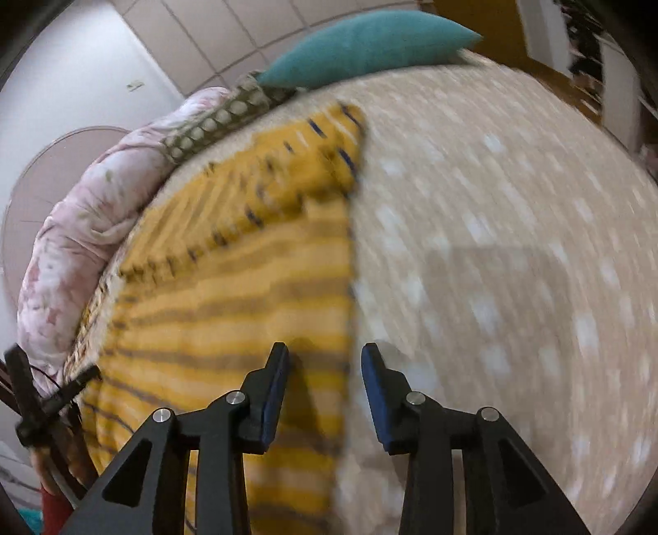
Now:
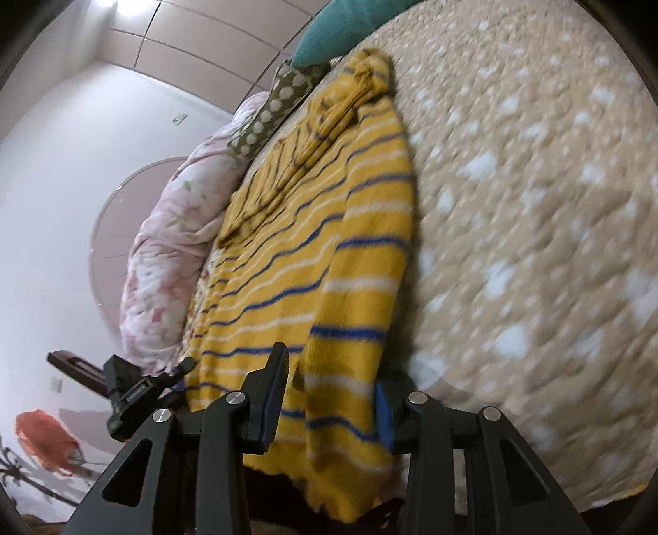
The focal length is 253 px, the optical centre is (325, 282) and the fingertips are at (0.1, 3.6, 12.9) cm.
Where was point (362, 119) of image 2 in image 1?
[307, 219]
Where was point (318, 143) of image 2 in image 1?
[249, 224]
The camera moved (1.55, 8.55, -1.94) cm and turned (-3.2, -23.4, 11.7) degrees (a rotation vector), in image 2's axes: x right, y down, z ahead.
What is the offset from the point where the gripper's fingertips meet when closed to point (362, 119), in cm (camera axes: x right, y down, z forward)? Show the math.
Same point in image 1: (307, 219)
Lens distortion: too large to triangulate
Depth by eye ≈ 18.5 cm
Right of the camera ≈ 3.2 cm
Down from the camera ≈ -14.2 cm
From the fingertips = (right, down, depth) - fingertips = (3.2, -14.2, 18.5) - (0.1, 3.6, 12.9) = (3.1, -17.8, 5.6) cm
Between the fingers? no
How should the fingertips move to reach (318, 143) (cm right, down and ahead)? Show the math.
Same point in image 1: (249, 224)
Lens distortion: too large to triangulate
Depth by eye ≈ 23.4 cm
Right of the camera ≈ -0.7 cm
Down from the camera ≈ -14.5 cm
From the fingertips = (right, down, depth) - fingertips = (-0.7, -14.5, 23.4) - (0.1, 3.6, 12.9) = (-0.8, -18.1, 10.5) cm
Between the fingers? no
